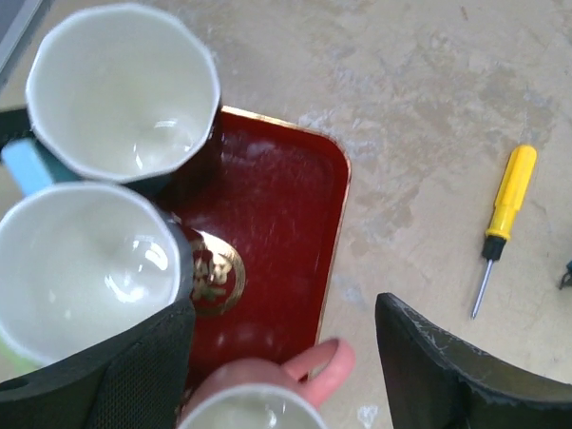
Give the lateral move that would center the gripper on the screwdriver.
Right: 17.1 cm
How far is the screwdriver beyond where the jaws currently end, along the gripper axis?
16.3 cm
